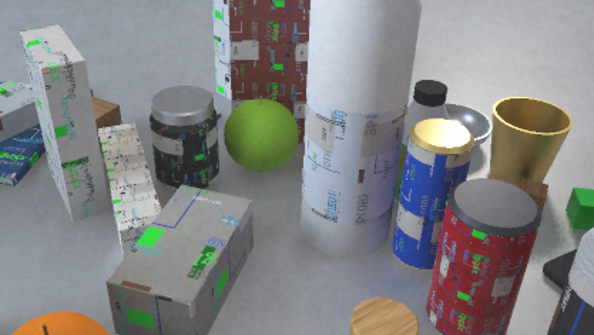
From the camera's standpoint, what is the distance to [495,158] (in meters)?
0.667

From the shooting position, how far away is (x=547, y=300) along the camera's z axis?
0.539m

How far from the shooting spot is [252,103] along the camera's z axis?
65.4 cm

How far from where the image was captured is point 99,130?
2.196 feet

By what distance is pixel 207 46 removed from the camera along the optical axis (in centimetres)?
96.0

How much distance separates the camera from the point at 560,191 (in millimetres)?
669
